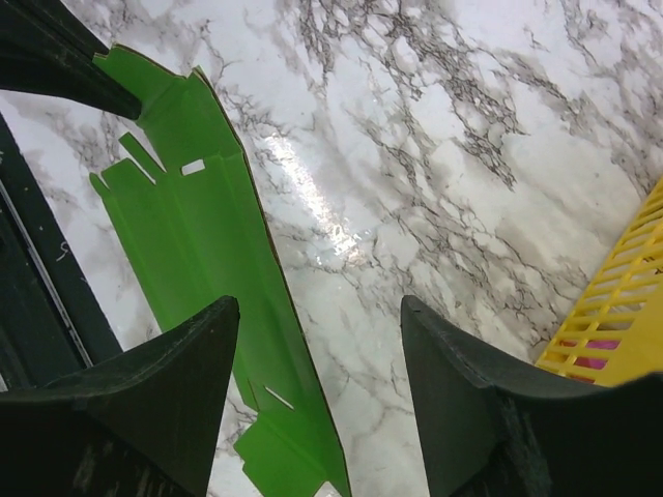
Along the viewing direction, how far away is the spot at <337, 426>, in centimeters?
It's about 34.5 centimeters away.
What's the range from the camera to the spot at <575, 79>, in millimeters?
Roughly 390 millimeters from the viewpoint.
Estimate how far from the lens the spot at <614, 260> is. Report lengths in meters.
It's roughly 0.331 meters from the lens.
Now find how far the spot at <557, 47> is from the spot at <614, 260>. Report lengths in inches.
That's roughly 8.6 inches.
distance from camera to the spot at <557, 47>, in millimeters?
About 395 millimeters.
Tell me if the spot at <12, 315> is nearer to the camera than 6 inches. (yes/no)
No.
